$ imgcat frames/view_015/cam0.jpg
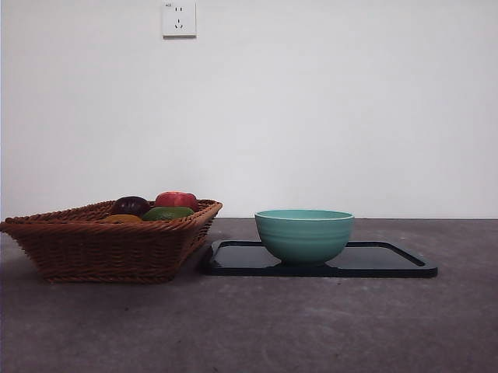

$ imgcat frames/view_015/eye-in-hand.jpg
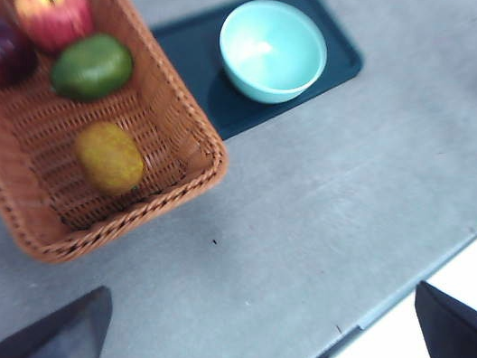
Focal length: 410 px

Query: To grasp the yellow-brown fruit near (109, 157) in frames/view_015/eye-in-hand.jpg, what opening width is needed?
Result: 2.0 inches
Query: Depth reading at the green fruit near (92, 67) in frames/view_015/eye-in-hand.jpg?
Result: 15.9 inches
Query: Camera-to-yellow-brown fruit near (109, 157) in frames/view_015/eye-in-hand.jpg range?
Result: 14.8 inches
